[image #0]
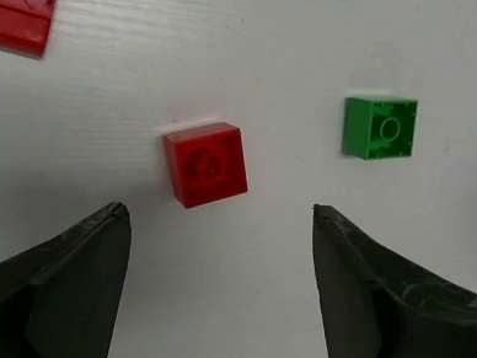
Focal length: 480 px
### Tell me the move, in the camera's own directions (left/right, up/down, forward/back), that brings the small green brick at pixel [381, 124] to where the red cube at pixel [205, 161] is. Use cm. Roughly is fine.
left: 9 cm, then down: 2 cm, then back: 3 cm

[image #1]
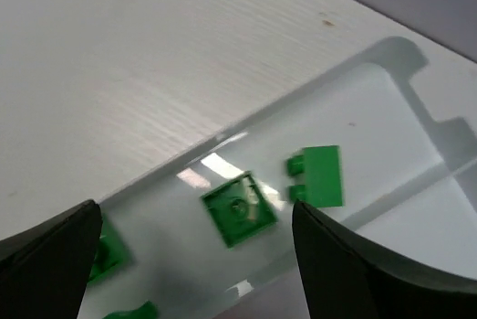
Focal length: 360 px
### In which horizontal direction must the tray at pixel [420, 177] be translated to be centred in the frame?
left

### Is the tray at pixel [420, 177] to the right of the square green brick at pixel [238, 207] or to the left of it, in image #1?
right

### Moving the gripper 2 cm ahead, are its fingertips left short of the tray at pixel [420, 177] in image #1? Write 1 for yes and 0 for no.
1

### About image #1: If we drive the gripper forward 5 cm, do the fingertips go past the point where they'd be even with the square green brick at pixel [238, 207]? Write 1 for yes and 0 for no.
1

